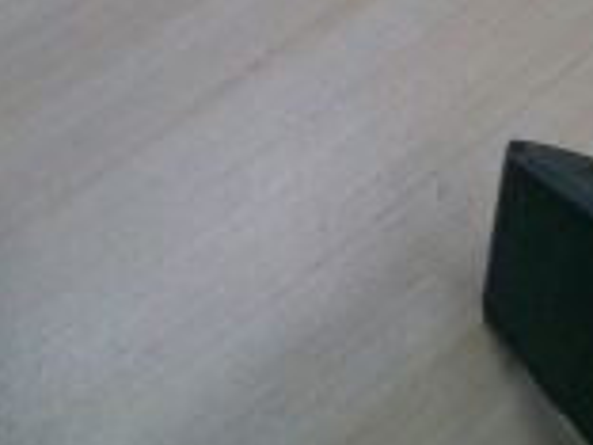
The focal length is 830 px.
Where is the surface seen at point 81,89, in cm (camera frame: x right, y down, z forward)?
(-3.3, -2.0, 12.2)

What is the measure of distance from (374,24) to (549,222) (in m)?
0.056

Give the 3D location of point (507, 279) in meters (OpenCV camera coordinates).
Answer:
(0.024, 0.006, 0.104)

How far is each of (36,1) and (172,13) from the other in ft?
0.074

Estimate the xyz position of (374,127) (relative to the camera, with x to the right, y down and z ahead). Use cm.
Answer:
(1.1, -1.4, 12.9)

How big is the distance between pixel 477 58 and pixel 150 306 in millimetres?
66

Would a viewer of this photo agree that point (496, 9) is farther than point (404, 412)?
Yes

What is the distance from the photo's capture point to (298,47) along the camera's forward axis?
0.433 feet

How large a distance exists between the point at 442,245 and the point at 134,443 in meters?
0.051

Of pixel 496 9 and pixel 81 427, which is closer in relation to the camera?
pixel 81 427

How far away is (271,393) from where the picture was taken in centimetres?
11.0

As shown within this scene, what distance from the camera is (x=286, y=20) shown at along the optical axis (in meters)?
0.133

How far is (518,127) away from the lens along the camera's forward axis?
0.133 m

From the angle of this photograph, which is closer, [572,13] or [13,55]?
[13,55]

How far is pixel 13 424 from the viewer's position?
4.01 inches

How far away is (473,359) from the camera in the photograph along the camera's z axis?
0.386 feet

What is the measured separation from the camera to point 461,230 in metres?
0.125

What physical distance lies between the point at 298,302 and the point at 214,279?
0.038 ft

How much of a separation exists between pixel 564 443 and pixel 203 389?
0.046 meters

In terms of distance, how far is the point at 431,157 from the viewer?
129 millimetres

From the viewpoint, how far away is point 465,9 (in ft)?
0.459
